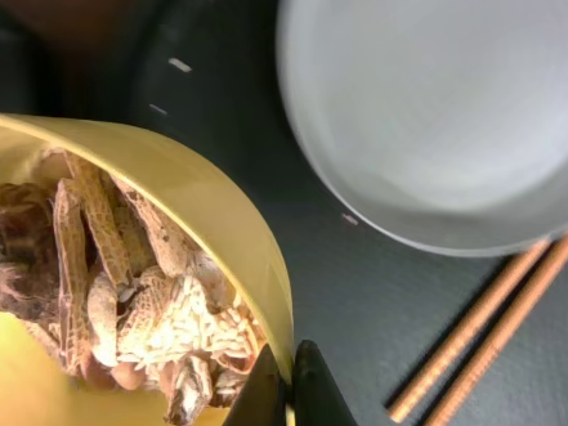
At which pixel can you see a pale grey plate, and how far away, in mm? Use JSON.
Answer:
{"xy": [474, 99], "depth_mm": 211}

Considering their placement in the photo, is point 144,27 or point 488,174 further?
point 488,174

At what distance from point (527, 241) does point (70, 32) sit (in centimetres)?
26.0

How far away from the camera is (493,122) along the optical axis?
0.701 ft

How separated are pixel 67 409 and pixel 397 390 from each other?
0.587ft

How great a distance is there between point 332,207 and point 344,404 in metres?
0.163

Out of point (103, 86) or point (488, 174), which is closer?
point (103, 86)

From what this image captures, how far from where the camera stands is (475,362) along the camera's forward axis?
0.788ft

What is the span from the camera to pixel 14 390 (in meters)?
0.137

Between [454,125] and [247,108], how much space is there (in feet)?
0.350

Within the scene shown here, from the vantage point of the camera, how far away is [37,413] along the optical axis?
0.451 ft

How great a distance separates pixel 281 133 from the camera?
216 millimetres

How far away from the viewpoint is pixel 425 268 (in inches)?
9.07

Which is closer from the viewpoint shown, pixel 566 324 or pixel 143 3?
pixel 143 3

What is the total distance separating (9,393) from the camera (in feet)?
0.447

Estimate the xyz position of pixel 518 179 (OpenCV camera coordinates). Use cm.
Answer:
(12.5, -1.8, 21.9)

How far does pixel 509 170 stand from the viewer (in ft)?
0.717

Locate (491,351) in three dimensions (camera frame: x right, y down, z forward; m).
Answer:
(0.121, 0.081, 0.239)

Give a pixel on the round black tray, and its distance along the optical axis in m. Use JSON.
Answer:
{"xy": [307, 261], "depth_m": 0.229}
